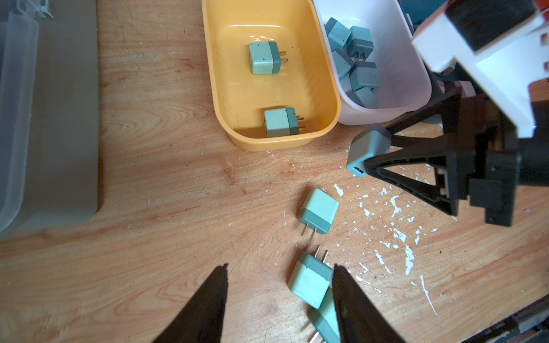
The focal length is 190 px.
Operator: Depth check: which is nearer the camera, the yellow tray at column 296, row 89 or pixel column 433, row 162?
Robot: pixel column 433, row 162
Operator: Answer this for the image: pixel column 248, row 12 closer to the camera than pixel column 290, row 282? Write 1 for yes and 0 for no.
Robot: 0
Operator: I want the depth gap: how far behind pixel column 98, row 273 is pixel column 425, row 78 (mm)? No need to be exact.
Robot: approx. 88 millimeters
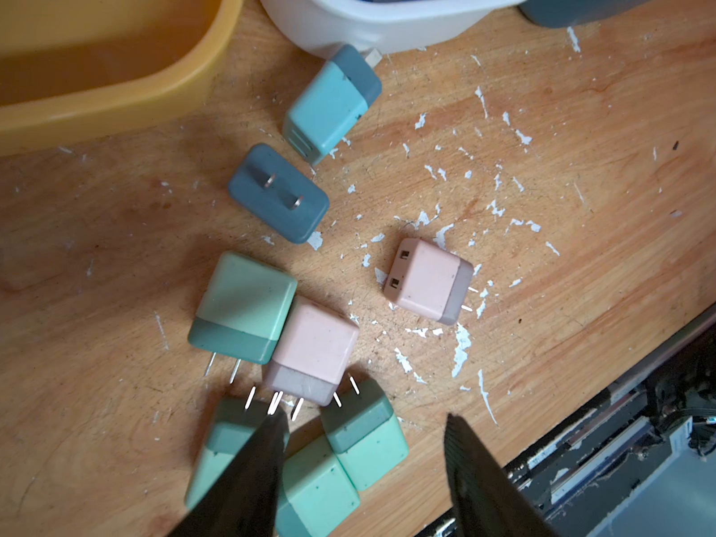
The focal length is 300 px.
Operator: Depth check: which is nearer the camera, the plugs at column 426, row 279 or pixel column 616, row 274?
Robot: the plugs at column 426, row 279
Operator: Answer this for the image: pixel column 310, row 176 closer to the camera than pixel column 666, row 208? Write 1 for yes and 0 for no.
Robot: 1
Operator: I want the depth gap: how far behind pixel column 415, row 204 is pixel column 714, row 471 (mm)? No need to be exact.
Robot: approx. 177 millimeters
